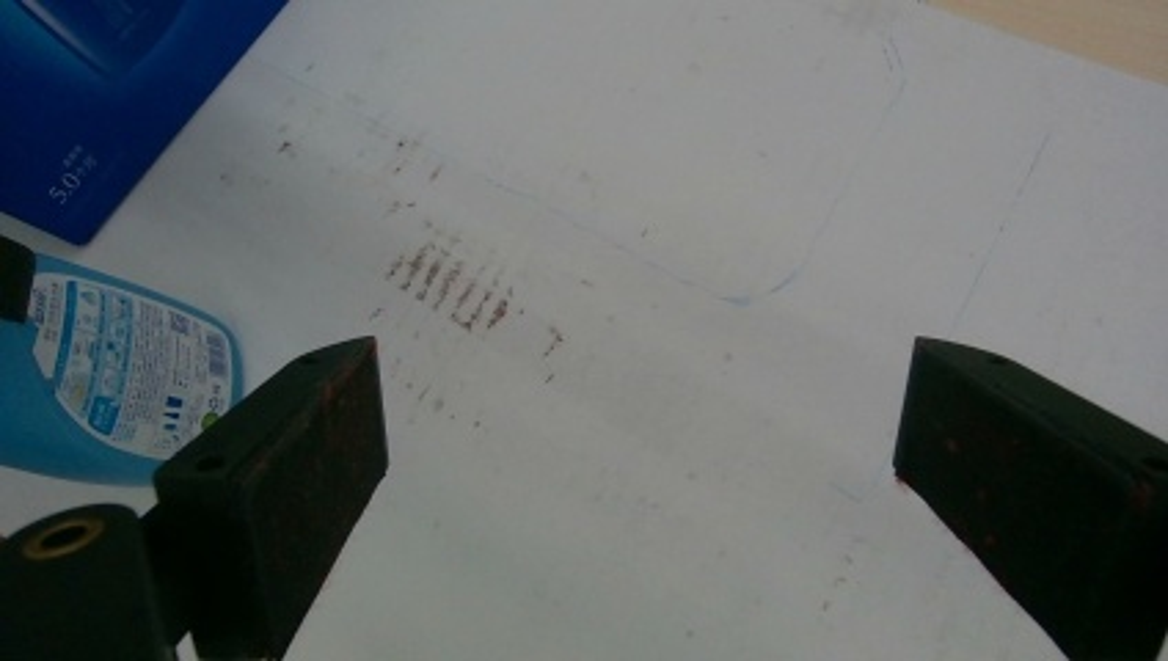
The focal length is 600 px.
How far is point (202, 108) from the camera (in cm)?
46.6
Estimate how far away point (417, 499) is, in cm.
35.3
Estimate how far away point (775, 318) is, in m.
0.36
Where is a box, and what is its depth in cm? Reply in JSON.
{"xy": [114, 64], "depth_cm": 40.1}
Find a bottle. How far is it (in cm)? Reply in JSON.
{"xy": [119, 362], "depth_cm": 29.9}
